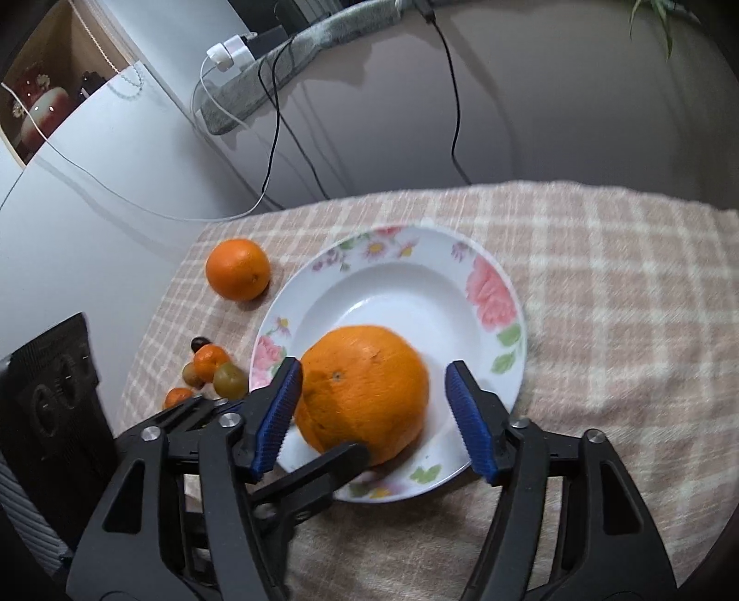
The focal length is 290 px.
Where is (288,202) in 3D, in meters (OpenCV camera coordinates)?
(-0.183, -0.200, 0.590)

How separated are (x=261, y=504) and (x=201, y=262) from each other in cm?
42.4

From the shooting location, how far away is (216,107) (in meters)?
0.373

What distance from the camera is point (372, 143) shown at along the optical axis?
39.6 centimetres

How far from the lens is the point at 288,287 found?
0.216 meters

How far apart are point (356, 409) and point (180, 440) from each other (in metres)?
0.071

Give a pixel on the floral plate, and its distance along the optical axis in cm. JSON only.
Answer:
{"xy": [500, 296], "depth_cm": 14.4}

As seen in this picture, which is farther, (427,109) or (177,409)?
(427,109)

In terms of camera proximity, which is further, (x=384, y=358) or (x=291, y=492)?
(x=384, y=358)

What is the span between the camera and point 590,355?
129mm

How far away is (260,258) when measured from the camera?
259mm

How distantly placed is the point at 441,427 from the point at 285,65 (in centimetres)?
44.9

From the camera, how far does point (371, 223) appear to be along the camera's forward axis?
0.876ft

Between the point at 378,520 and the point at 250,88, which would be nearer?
the point at 378,520

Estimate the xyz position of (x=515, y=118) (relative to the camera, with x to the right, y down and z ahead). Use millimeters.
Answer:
(183, -222, 279)

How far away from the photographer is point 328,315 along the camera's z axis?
0.702 ft

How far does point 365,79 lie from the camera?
300 millimetres

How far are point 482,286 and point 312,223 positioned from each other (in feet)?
0.707
